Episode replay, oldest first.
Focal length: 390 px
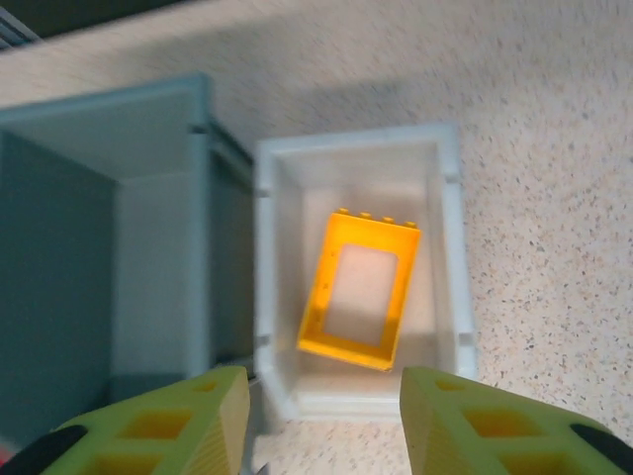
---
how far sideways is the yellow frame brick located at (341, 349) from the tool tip 1.4 cm to the right
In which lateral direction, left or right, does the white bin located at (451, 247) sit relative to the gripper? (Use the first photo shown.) Right
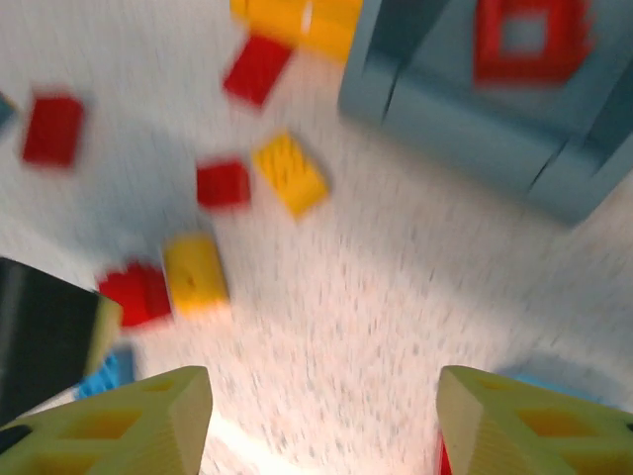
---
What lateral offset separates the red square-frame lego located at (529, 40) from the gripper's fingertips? 14.6 cm to the right
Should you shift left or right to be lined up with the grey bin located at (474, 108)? Right
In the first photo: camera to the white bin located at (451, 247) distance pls 21.4 cm
